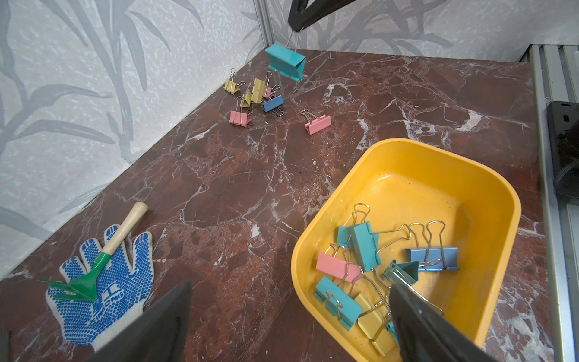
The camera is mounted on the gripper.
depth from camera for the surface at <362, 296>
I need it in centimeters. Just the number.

22.6

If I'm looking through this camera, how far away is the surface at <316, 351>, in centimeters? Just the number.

22.2

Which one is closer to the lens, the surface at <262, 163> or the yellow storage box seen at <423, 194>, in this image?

yellow storage box seen at <423, 194>

